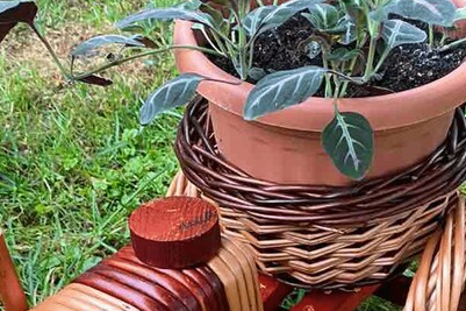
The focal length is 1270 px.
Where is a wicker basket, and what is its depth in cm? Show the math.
Pixel: (331, 212)
Edge pixels: (169, 192), (449, 202)
Size in the image = sqrt((449 - 169)**2 + (202 - 192)**2) = 280 px
Actual size ~ 20.3 cm
Depth = focal length * actual size / size in the image = 1270 * 20.3 / 280 = 92.1 cm
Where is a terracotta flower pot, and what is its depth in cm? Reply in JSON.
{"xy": [308, 120], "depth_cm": 86.1}
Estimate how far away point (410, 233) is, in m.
0.921
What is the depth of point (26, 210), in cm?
131.7
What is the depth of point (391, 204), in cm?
91.5
